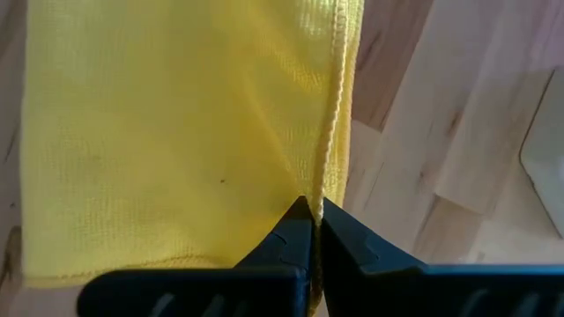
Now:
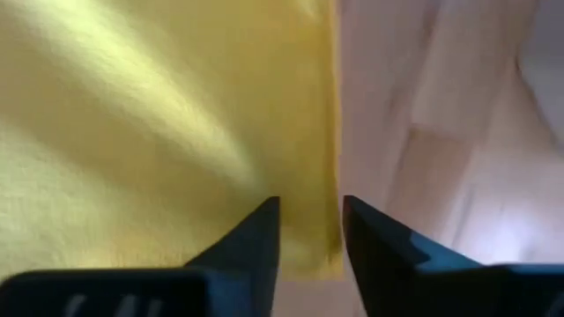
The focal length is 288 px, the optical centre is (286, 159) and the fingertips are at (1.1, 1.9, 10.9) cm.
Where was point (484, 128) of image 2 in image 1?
[491, 202]
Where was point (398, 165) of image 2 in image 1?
[423, 223]
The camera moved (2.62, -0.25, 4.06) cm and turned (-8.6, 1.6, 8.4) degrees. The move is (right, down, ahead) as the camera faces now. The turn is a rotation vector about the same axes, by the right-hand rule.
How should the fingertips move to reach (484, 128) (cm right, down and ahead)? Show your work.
In image 1: (491, 202)
Lens distortion: small
With the camera's turn undone = (491, 202) rotated by (8.6, -1.6, -8.4) degrees = (479, 129)
Shift in x = 479 − 484 = -5 px, too small to triangulate
Estimated depth ≈ 13.8 cm
Right of the camera = (x − centre x) × depth / focal length = (484 − 286) × 13.8 / 288 = 9.5 cm
Down from the camera = (y − centre y) × depth / focal length = (128 − 159) × 13.8 / 288 = -1.5 cm
From the fingertips = (right, down, depth) − fingertips = (9.5, -1.5, 13.8) − (1.1, 1.9, 10.9) = (8.4, -3.4, 2.9) cm
Between the fingers? no
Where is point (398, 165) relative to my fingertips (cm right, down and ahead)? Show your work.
In image 1: (423, 223)
Lens distortion: small
With the camera's turn undone = (423, 223) rotated by (8.6, -1.6, -8.4) degrees = (416, 159)
Shift in x = 416 − 398 = 18 px
Pixels from centre = 416 − 286 = 130 px
Depth = (focal length × move right − pixels from centre × move ahead) / shift = (288 × 2.62 − 130 × 4.06) / 18 = (754.56 − 527.8) / 18 = 226.76 / 18 = 12.6 cm
Right of the camera = (x − centre x) × depth / focal length = (398 − 286) × 12.6 / 288 = 4.9 cm
Down from the camera = (y − centre y) × depth / focal length = (165 − 159) × 12.6 / 288 = 0.3 cm
From the fingertips = (right, down, depth) − fingertips = (4.9, 0.3, 12.6) − (1.1, 1.9, 10.9) = (3.8, -1.6, 1.7) cm
Between the fingers? no
